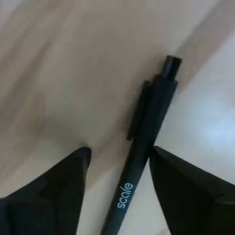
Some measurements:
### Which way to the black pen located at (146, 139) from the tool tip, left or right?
Right

